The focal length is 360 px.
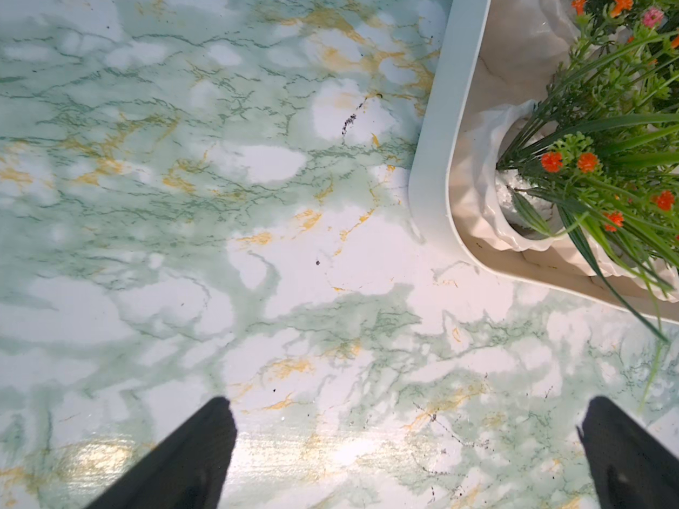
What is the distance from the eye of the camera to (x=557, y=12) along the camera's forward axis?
0.628 feet

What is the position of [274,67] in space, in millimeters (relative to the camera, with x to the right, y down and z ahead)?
(-41, -115, 235)

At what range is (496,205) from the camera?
0.192 metres

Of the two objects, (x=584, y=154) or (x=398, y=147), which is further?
(x=398, y=147)

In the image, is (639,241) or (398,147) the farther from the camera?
(398,147)

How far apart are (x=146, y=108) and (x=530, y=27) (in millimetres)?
244

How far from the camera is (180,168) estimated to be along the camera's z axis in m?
0.230

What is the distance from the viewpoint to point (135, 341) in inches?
9.31

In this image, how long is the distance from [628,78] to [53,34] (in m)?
0.293

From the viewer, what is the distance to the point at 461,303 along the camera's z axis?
0.953 feet

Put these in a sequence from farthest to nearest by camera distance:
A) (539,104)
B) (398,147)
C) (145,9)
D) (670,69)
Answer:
(398,147) > (145,9) > (539,104) > (670,69)

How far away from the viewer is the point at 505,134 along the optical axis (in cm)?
19.1

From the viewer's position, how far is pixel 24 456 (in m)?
0.231

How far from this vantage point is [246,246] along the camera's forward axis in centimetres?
24.5

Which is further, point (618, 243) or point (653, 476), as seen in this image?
point (618, 243)

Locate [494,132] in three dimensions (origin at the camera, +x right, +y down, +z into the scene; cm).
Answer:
(8.8, -6.5, 18.7)

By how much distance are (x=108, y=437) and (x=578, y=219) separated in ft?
0.888

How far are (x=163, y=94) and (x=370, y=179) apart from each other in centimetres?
13.5

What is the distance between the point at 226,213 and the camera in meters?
0.239

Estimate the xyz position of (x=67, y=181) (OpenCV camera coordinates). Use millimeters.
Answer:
(-142, -39, 219)

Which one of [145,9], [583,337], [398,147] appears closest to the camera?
[145,9]

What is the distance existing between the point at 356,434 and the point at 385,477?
43 mm

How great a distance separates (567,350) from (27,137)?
1.376 feet
